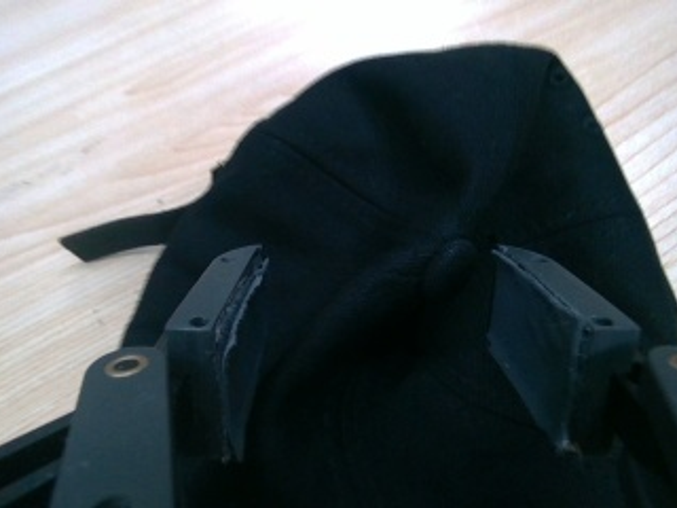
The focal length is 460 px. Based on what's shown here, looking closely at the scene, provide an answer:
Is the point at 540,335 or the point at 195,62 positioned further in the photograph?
the point at 195,62

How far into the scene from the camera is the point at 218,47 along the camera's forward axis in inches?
10.50

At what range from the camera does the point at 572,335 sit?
72 millimetres

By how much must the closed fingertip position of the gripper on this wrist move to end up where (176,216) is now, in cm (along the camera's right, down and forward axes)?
(-8.2, -1.9, 9.7)

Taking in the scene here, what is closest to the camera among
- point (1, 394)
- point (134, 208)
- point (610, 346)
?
point (610, 346)

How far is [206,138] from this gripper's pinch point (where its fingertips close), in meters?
0.157

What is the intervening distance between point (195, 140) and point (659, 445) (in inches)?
8.89

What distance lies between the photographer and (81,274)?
0.668ft

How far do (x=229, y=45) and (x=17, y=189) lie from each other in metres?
0.138

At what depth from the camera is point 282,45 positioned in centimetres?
26.3

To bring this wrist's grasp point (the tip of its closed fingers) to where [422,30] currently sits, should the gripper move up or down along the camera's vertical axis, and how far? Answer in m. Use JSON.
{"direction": "up", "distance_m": 0.128}

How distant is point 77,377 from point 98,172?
105 mm

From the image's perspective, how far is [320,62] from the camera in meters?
0.253

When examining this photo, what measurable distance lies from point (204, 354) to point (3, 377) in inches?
6.64

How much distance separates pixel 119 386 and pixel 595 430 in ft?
0.233

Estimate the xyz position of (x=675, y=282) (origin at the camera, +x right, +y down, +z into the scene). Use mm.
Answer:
(132, 11, 181)

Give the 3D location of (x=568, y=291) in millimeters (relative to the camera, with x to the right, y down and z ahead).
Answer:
(40, 6, 80)

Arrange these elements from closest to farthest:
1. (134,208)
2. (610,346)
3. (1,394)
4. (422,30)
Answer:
1. (610,346)
2. (1,394)
3. (134,208)
4. (422,30)

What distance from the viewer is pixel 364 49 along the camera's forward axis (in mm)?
254

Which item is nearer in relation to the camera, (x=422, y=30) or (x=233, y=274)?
(x=233, y=274)

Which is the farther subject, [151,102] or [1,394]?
[151,102]

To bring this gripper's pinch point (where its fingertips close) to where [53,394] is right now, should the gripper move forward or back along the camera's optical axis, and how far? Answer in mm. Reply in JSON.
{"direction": "forward", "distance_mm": 68}

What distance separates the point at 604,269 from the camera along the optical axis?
0.132 meters

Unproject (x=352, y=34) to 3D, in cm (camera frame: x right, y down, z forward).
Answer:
(0.8, -12.5, 26.1)

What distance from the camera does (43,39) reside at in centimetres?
28.5

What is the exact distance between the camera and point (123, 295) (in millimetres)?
197

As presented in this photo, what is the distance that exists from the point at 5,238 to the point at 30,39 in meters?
0.151
